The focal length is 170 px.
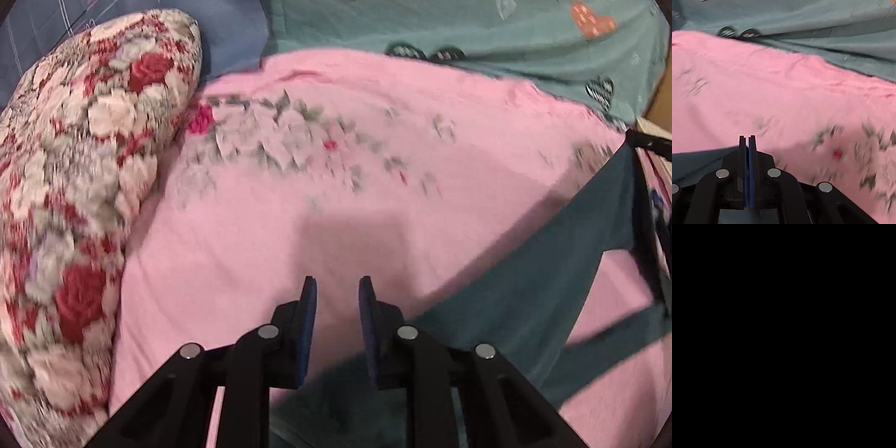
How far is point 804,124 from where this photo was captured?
28.9cm

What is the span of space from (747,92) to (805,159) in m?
0.170

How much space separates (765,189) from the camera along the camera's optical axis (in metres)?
0.074

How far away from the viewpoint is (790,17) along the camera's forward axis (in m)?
0.337

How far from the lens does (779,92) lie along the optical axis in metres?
0.326

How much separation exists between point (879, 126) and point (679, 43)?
569 mm

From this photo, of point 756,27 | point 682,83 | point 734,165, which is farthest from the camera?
point 756,27

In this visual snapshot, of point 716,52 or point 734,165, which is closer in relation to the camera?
point 734,165

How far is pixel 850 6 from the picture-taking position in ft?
0.898

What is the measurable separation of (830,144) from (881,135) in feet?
0.377

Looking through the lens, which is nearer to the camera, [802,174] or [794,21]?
[802,174]

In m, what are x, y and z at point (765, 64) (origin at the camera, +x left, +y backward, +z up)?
(0.041, -0.363, 0.107)

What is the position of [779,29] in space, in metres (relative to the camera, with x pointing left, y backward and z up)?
(0.003, -0.354, 0.192)

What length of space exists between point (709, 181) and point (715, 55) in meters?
0.384

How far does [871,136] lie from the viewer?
0.279 meters

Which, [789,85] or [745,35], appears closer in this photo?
[789,85]

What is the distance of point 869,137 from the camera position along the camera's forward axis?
0.278 meters

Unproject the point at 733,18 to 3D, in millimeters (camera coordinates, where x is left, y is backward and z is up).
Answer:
(131, -396, 262)

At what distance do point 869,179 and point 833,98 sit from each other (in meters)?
0.170

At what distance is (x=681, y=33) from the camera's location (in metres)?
0.399

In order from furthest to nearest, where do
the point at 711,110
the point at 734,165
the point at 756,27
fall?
the point at 756,27 > the point at 711,110 > the point at 734,165

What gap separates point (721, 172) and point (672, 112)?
0.934ft

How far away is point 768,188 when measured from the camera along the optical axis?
0.075 m
